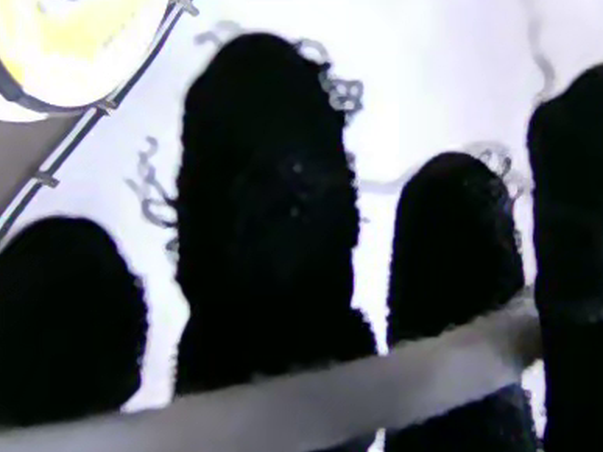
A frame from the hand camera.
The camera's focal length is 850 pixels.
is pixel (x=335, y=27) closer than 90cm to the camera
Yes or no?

yes

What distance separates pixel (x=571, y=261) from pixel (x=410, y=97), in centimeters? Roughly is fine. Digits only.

37

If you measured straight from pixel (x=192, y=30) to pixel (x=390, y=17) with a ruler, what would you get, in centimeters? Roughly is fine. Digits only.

11

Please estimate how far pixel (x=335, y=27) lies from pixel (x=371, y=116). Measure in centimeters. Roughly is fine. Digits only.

5

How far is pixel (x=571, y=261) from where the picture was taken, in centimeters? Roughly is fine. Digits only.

10

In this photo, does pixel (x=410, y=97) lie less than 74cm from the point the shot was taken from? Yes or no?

yes

